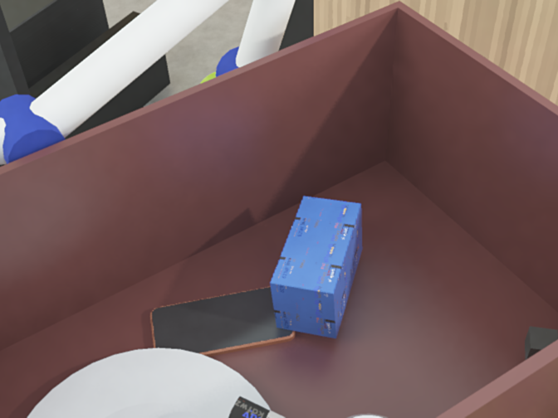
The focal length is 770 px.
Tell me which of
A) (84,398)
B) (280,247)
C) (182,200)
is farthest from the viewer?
(280,247)

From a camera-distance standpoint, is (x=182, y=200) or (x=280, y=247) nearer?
(x=182, y=200)

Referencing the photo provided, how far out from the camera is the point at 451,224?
2.921 feet

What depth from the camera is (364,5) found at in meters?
1.240

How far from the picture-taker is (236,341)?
780 mm

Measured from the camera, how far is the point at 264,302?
0.813m

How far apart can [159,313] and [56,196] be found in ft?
0.576

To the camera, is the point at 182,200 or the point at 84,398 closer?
the point at 84,398

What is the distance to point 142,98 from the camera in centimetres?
254.2

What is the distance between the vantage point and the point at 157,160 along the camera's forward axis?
75.2 centimetres

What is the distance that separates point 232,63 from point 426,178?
0.262m

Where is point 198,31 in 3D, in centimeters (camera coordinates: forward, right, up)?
(286.9, -29.9, 66.5)

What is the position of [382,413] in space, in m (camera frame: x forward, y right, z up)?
(0.729, 0.097, -0.192)

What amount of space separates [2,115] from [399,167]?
47.3cm

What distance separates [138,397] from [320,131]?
0.348 meters

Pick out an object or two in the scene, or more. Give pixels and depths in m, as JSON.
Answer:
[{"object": "box", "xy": [317, 266], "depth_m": 0.750}, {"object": "phone", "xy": [219, 323], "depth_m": 0.796}]

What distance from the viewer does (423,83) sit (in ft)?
2.723

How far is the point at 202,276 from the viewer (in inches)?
33.48
